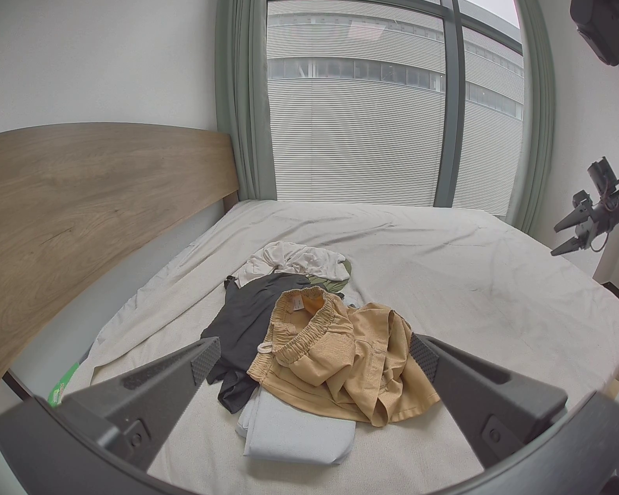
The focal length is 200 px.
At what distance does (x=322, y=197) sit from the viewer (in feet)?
4.938

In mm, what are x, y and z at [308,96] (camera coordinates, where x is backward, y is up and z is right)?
(-1209, 1054, -6)

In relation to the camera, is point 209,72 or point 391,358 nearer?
point 391,358

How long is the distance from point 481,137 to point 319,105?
1.314 m

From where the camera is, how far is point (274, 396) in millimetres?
263

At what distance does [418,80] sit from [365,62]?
0.421 metres

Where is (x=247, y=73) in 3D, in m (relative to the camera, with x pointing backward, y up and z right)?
(-0.986, 1.085, -0.391)

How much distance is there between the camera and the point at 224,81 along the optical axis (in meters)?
1.021

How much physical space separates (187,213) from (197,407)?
755 mm

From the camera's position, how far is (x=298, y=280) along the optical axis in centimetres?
52.5

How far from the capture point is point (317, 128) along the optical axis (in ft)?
4.284

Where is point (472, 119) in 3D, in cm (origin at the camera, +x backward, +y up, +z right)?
(-112.0, 97.3, 126.7)

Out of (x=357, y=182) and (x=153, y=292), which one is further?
(x=357, y=182)

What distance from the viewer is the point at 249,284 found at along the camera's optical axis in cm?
48.1

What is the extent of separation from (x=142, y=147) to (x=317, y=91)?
1195 millimetres

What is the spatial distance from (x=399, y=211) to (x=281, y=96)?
3.749 feet

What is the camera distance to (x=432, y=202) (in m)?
1.518

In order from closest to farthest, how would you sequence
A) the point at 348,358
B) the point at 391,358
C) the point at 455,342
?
the point at 348,358, the point at 391,358, the point at 455,342

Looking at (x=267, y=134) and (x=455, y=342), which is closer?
(x=455, y=342)

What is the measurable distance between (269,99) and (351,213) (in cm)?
100.4

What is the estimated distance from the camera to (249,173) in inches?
51.39

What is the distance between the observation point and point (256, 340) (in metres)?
0.352

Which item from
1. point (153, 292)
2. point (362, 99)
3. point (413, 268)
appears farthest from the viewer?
point (362, 99)
